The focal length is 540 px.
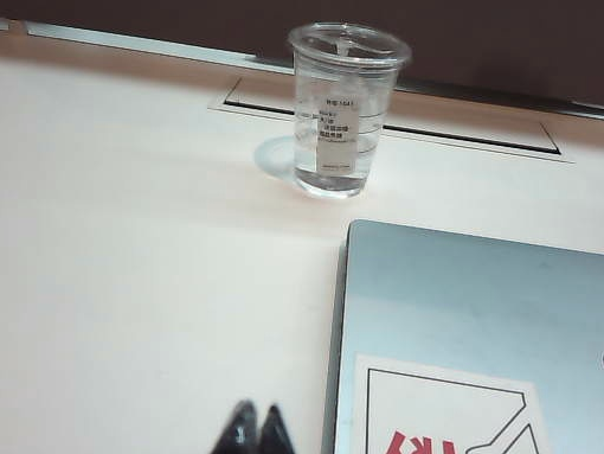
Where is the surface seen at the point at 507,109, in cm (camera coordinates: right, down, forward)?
(26.9, -15.3, 69.5)

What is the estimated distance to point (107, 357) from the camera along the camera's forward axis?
29.1cm

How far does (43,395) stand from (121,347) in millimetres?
44

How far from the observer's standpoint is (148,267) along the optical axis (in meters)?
0.36

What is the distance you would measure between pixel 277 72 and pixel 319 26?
30.4cm

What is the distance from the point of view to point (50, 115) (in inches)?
21.08

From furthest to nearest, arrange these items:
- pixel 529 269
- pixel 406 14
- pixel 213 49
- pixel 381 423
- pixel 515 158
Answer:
pixel 213 49 > pixel 406 14 > pixel 515 158 > pixel 529 269 > pixel 381 423

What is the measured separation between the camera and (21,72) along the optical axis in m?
0.62

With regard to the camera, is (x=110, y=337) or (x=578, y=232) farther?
(x=578, y=232)

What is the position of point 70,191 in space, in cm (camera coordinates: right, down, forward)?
(-18.1, -2.8, 42.5)

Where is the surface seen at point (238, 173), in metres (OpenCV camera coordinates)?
(-0.056, -0.047, 0.477)

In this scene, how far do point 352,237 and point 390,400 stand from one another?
13.4 centimetres

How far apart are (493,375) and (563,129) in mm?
473

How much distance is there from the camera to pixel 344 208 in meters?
0.45

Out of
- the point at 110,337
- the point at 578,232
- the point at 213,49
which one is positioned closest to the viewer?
the point at 110,337

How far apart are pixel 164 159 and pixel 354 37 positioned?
0.652 feet

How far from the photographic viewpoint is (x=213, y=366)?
293 mm

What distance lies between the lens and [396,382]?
0.894 ft

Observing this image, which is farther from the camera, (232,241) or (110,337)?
(232,241)

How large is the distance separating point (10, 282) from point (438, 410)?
0.26 metres

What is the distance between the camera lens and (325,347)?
0.31 m

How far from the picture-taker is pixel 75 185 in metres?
0.43

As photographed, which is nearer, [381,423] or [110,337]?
[381,423]
